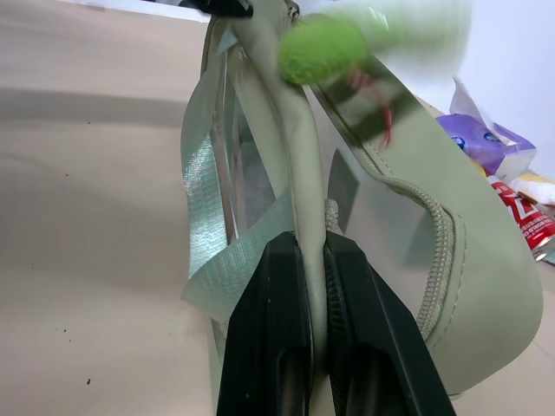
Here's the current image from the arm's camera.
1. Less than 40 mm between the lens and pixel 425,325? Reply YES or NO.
NO
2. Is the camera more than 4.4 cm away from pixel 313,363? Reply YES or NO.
YES
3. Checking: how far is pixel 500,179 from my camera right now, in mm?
396
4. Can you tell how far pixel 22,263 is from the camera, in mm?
204
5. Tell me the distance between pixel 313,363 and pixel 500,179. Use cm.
41.9
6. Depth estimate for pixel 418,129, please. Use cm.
11.8
